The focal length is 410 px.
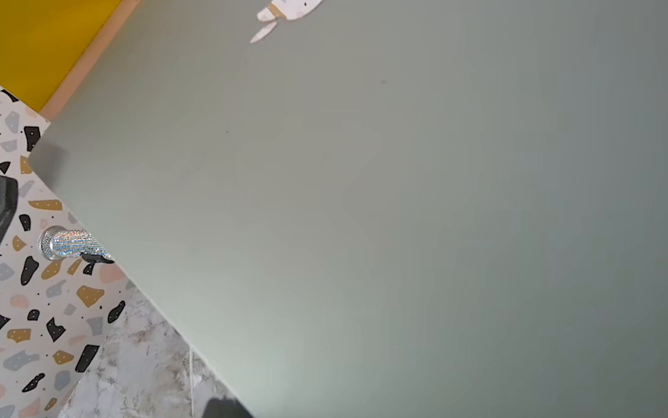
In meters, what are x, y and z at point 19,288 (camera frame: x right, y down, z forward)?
(-0.560, 0.136, 0.635)

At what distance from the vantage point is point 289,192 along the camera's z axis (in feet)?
0.330

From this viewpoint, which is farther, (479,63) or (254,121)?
(254,121)

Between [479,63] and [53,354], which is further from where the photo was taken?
[53,354]

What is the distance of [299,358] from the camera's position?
8.3cm

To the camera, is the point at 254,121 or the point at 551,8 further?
the point at 254,121

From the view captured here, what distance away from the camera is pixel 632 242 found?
0.069 m

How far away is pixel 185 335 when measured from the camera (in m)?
0.096

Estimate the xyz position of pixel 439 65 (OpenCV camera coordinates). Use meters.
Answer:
(0.022, -0.030, 0.097)

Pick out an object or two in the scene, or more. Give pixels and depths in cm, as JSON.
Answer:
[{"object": "laptop lid", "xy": [483, 168], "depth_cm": 8.2}]

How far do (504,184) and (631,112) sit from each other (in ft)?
0.065

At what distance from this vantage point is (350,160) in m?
0.097

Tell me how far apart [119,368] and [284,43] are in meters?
0.728

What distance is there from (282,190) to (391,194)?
0.090 feet

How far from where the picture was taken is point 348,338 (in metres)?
0.081

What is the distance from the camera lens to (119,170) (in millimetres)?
144

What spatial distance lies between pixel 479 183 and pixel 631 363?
31 mm

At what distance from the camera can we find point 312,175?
0.100 meters
